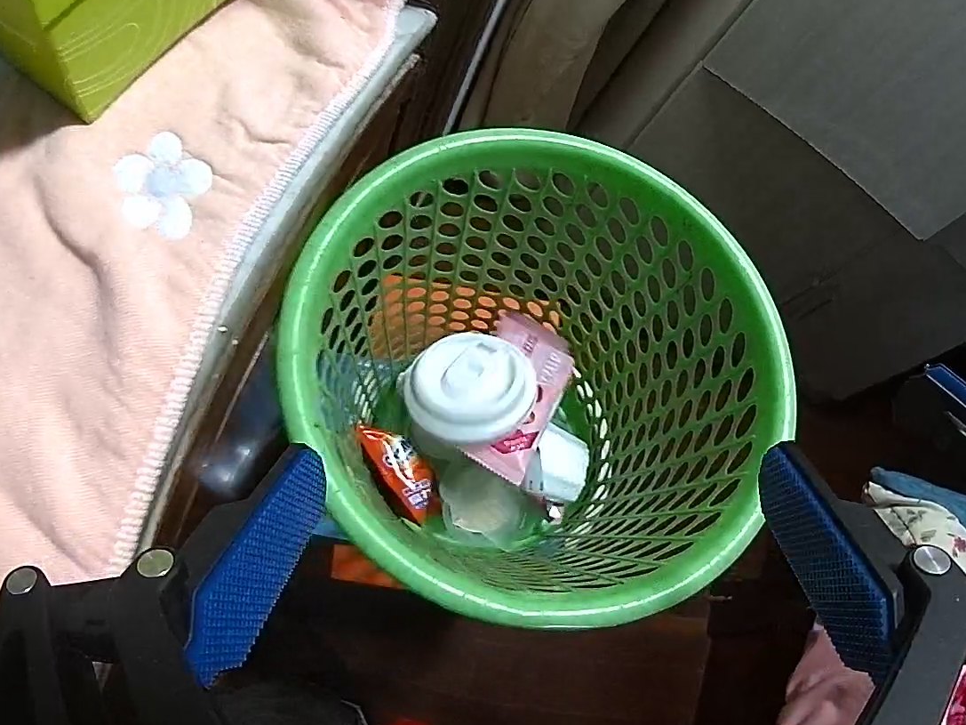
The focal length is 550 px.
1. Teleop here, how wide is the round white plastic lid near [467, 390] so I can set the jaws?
8.7 cm.
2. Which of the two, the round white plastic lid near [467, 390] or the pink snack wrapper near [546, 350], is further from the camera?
The pink snack wrapper.
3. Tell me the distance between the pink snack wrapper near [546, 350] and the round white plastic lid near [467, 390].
8.6 cm.
